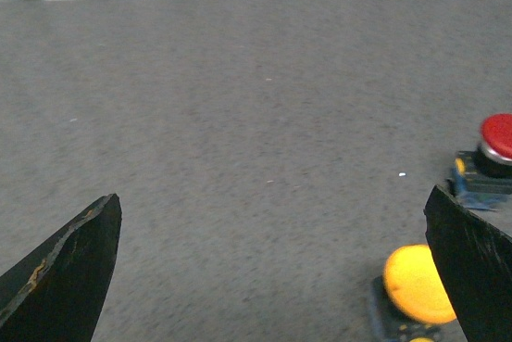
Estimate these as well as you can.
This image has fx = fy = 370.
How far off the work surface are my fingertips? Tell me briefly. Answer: I'd estimate 17.7 cm.
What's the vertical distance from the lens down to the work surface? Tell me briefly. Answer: The camera is at 26.6 cm.
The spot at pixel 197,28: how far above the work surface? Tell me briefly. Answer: Its height is 0.0 cm.
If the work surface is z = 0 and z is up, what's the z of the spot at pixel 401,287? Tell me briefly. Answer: Its height is 7.3 cm.
